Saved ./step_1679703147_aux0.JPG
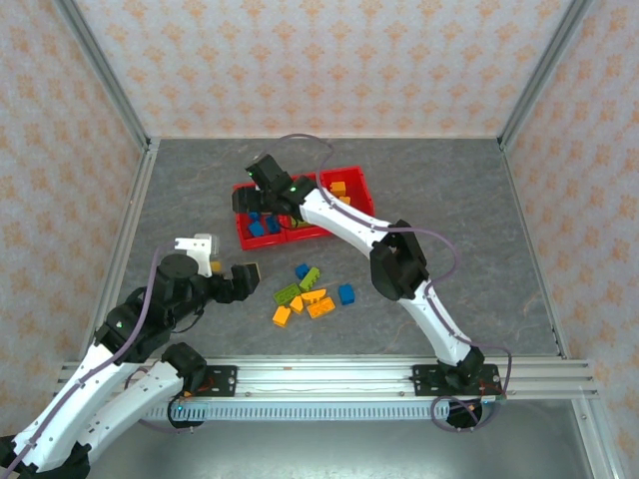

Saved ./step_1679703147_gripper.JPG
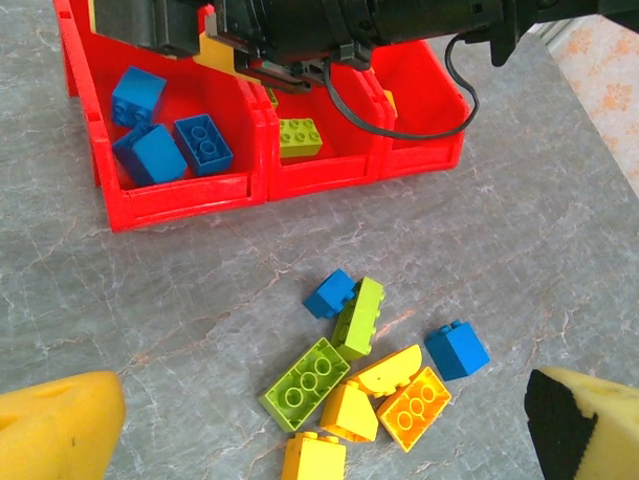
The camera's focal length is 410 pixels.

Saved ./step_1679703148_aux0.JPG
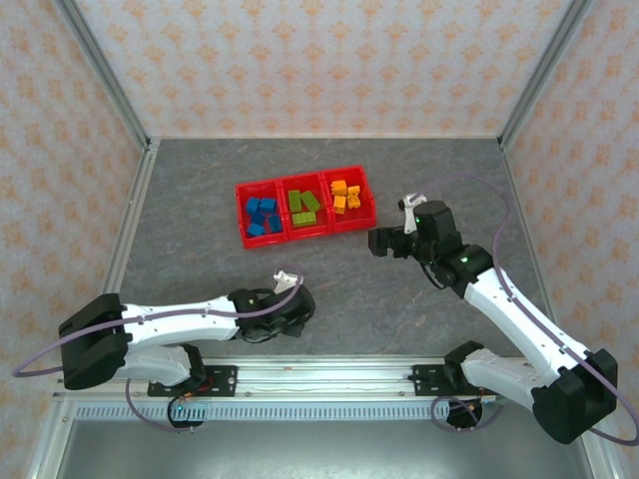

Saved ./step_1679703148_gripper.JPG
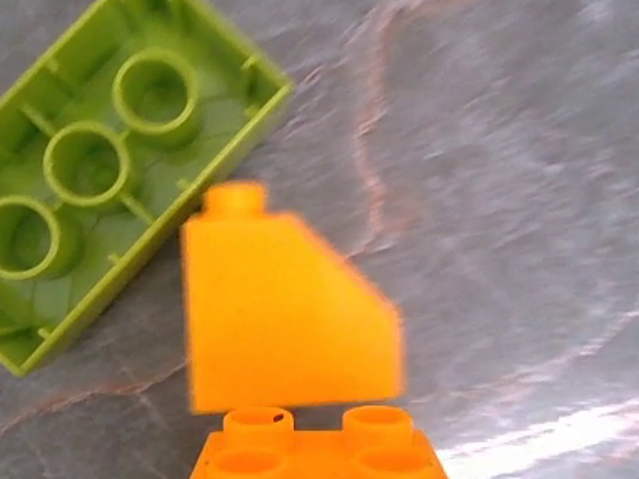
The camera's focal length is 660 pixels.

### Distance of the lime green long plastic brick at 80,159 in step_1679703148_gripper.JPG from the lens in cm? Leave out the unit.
11.2

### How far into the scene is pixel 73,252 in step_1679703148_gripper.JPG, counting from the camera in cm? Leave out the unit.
11.4

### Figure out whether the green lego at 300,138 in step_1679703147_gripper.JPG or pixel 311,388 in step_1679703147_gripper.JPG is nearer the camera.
pixel 311,388 in step_1679703147_gripper.JPG

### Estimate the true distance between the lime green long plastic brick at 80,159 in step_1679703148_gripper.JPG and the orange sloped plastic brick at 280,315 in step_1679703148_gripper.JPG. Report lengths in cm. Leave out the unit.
4.4

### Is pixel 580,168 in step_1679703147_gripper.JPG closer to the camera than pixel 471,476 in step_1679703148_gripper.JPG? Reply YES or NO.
NO

